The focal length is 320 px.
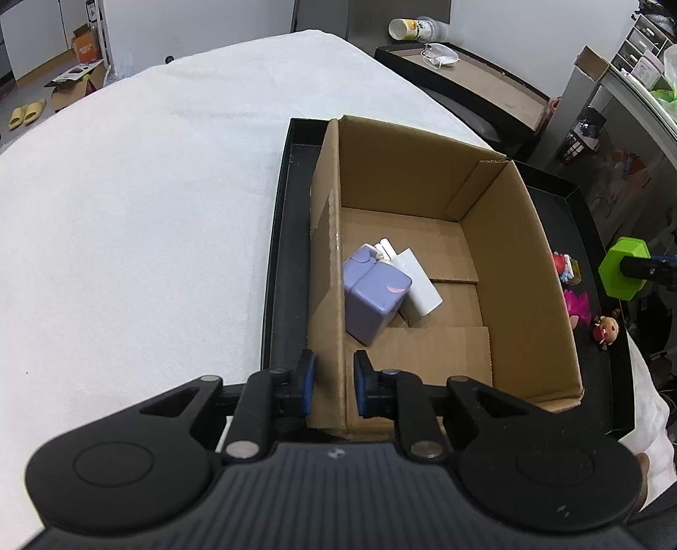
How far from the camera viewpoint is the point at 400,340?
233 mm

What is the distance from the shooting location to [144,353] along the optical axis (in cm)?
20.6

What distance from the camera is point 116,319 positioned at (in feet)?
0.695

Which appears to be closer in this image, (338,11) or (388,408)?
(388,408)

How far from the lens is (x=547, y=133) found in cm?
44.1

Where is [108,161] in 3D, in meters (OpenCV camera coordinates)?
(-0.273, -0.145, 0.284)

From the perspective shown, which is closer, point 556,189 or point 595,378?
point 595,378

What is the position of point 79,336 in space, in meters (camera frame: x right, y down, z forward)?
(-0.217, 0.046, 0.198)

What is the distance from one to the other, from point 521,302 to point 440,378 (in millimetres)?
85

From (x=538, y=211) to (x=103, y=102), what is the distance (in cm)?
67.3

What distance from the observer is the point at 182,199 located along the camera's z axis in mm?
275

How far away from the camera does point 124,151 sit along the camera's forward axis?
295mm

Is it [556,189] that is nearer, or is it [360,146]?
[360,146]

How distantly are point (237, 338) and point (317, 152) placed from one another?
21.8 cm

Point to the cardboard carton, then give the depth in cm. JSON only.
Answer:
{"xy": [423, 203], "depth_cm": 28.0}

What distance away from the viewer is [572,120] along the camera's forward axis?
0.350m

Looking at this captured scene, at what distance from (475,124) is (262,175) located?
406 millimetres

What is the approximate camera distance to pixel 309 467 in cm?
5.4
